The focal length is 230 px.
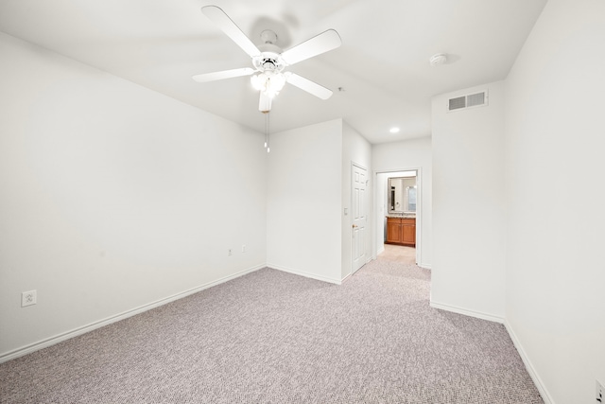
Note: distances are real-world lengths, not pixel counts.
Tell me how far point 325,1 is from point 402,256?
526cm

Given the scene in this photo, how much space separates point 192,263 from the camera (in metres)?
3.24

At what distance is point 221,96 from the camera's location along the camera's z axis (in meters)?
2.92

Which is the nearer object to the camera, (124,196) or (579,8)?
(579,8)

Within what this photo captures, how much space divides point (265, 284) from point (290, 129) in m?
2.71

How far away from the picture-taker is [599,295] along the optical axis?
104cm

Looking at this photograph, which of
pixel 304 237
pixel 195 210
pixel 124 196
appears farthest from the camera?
pixel 304 237

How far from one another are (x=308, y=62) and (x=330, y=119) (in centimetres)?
157

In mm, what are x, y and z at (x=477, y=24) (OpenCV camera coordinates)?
(1306, -1324, 1703)

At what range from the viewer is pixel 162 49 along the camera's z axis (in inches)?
80.0

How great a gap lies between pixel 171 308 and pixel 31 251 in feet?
4.62

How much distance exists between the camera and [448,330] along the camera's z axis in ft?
7.65

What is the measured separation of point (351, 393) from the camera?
157 cm

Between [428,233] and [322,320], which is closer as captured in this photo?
[322,320]

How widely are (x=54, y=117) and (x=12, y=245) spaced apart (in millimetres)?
1151

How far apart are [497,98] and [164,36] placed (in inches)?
131

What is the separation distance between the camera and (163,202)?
2908mm

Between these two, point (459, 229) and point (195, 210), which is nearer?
point (459, 229)

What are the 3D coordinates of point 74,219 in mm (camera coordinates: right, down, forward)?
(-2192, 172, 2195)

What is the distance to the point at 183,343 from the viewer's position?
210 cm

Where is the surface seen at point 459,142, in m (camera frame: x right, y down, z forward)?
(1.84, -0.70, 2.67)

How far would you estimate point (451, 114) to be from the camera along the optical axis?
2.74 metres

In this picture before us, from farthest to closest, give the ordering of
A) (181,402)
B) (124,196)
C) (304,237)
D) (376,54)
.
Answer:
(304,237) > (124,196) > (376,54) > (181,402)
